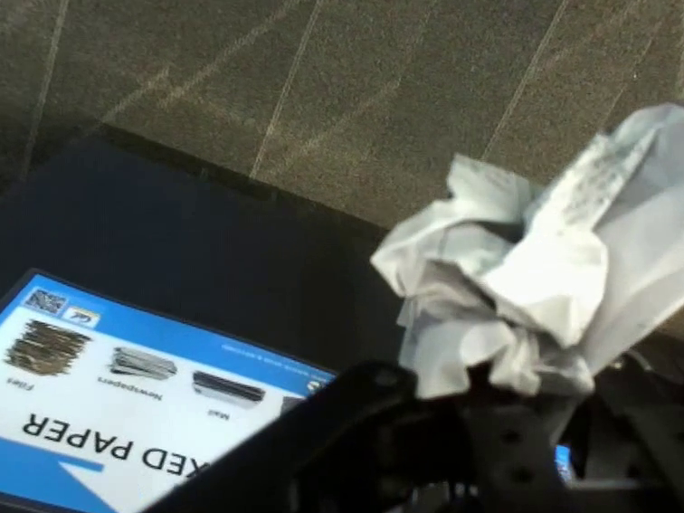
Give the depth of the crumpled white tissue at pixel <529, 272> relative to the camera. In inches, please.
Estimated at 4.6 inches.
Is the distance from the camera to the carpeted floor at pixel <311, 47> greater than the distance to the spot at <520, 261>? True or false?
true
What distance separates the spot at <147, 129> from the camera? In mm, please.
About 974 millimetres.
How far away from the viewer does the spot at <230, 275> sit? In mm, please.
It's 706 millimetres away.
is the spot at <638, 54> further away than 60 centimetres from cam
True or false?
true
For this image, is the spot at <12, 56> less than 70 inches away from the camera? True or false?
true
